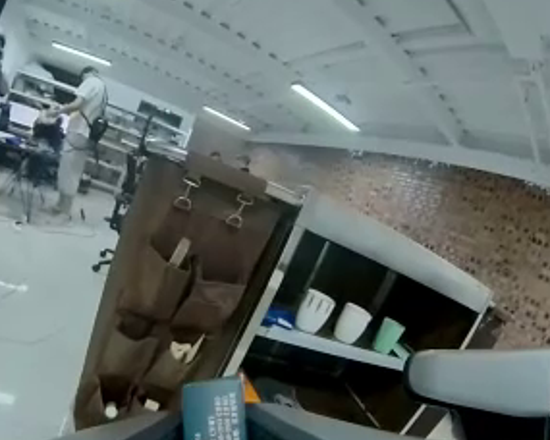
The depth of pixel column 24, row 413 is 0.62 m.
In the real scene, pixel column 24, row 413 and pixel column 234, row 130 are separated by 4.75 m, point to point.
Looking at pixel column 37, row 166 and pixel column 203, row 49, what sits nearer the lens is pixel column 37, row 166.
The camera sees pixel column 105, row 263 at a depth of 2.04 m.
